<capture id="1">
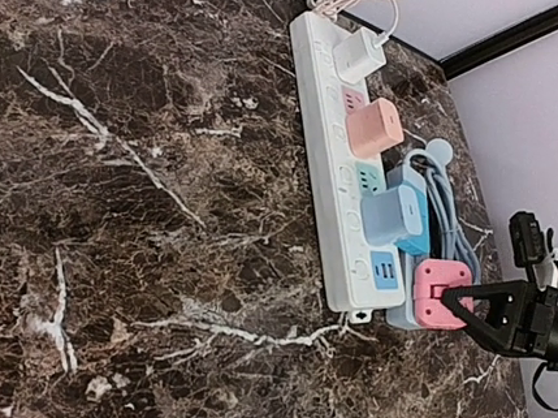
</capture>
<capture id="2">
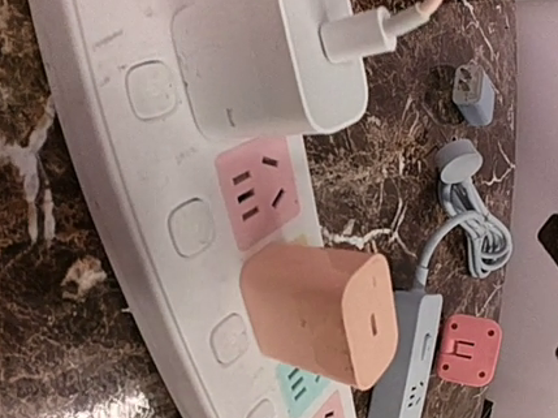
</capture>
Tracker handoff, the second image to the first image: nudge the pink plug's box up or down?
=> up
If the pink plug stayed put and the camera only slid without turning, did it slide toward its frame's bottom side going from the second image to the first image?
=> yes
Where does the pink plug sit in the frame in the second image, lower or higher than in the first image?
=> lower
